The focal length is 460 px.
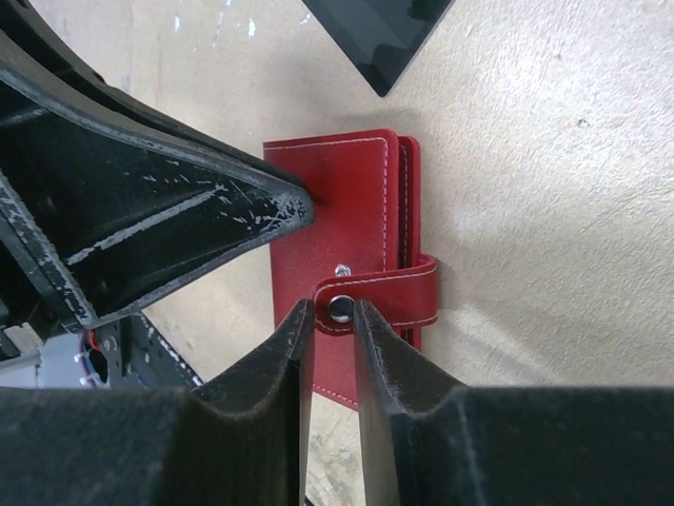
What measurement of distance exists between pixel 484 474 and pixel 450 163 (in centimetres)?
12.9

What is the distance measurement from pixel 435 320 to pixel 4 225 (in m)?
0.13

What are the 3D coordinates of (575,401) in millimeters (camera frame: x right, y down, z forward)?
(18, 11, 33)

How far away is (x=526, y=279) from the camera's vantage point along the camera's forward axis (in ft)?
0.46

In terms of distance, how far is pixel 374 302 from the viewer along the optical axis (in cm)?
15.2

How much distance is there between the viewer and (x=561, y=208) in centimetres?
12.7

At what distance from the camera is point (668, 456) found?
1.21 inches

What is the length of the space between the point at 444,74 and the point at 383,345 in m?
0.09

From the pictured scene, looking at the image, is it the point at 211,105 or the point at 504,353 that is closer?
the point at 504,353

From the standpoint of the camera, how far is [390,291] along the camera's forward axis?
0.15 m

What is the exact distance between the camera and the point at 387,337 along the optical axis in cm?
10.7

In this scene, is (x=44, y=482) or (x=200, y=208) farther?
(x=200, y=208)

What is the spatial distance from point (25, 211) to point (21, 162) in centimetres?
1.4

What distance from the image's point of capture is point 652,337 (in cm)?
11.7

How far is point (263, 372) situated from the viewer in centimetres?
8.6

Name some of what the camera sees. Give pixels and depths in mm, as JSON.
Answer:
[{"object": "snap strap", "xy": [394, 296], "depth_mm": 152}]

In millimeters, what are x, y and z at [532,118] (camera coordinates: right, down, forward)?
(55, -38, 129)

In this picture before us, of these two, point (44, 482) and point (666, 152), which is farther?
point (666, 152)
